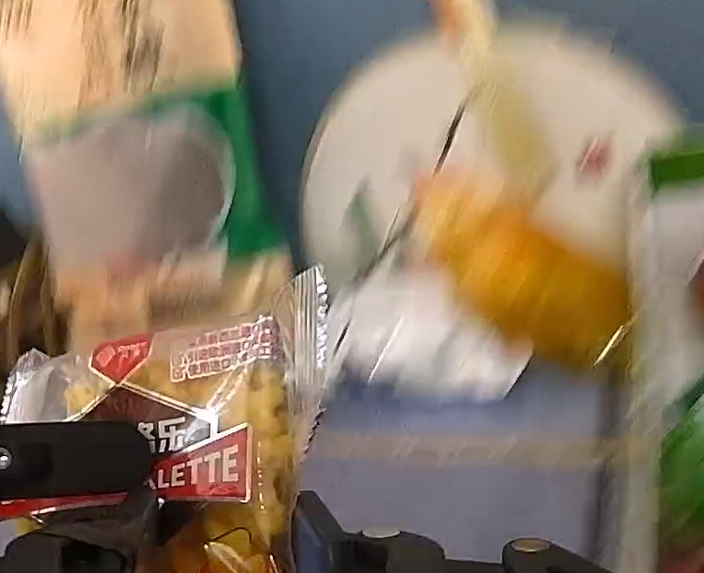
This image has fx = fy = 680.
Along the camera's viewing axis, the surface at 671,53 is 10.3 in out.
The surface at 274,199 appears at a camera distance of 13.4 in.
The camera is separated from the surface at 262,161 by 13.7 in.
